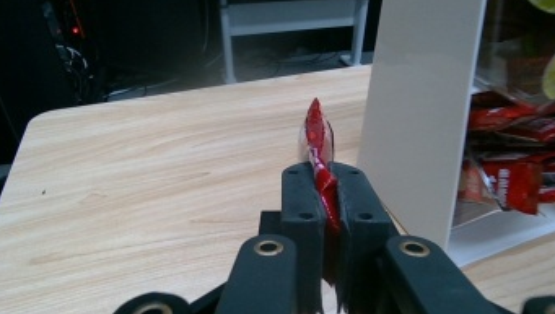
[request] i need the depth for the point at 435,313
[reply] 53 mm.
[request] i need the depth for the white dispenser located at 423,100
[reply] 227 mm.
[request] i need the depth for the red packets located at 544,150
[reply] 193 mm.
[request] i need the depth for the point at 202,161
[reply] 351 mm.
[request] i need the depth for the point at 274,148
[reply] 369 mm.
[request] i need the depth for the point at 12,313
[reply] 226 mm.
